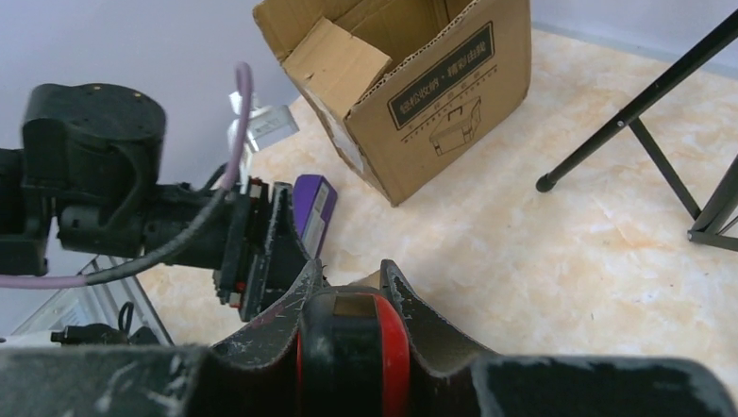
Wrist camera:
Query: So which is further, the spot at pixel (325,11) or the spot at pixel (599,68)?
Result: the spot at pixel (599,68)
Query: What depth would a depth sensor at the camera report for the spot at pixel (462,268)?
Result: 470 mm
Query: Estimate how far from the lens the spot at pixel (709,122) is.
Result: 462 mm
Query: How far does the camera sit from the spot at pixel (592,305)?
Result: 404 mm
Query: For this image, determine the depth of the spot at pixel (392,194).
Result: 522 mm
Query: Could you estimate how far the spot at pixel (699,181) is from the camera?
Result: 432 mm
